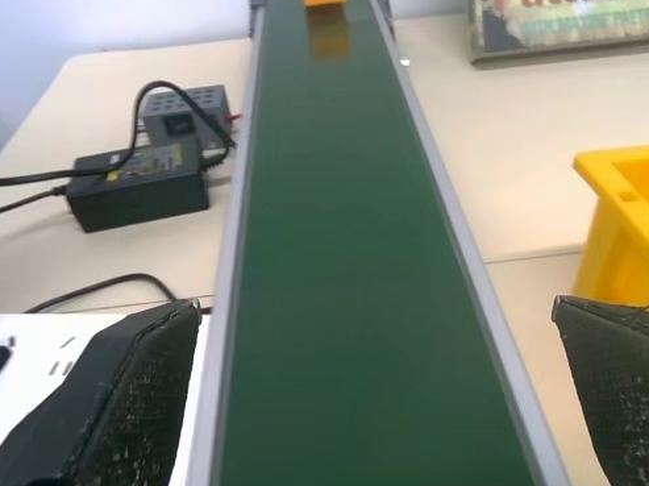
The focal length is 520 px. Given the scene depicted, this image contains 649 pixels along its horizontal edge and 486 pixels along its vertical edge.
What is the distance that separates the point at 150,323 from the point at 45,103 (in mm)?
548

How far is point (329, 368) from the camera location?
0.158 meters

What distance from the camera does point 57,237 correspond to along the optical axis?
363 mm

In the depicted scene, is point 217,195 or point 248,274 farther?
point 217,195

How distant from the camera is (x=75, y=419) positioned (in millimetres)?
62

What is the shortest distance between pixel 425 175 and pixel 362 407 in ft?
0.391

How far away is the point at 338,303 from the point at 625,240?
0.116m

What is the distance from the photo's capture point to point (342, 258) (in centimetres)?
19.6

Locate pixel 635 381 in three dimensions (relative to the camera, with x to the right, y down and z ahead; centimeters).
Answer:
(4.6, 2.0, 7.4)

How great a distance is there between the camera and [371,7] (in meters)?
0.426

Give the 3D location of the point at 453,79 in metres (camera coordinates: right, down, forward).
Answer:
(0.118, -0.149, 0.478)

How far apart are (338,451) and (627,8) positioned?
49.4 cm

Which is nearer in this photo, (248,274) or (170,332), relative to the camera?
(170,332)

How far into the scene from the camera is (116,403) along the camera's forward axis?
6.5cm

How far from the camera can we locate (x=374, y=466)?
13.2 cm

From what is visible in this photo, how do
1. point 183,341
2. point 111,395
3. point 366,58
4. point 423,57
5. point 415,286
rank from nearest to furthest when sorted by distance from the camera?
point 111,395, point 183,341, point 415,286, point 366,58, point 423,57

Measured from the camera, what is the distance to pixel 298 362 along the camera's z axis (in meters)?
0.160

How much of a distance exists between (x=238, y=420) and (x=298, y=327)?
38 millimetres

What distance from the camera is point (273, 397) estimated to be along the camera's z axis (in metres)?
0.152

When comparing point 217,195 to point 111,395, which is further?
point 217,195

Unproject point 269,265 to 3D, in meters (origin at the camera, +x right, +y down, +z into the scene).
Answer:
(-0.021, 0.009, 0.198)

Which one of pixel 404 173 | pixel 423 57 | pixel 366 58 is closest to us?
pixel 404 173

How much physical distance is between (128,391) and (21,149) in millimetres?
483
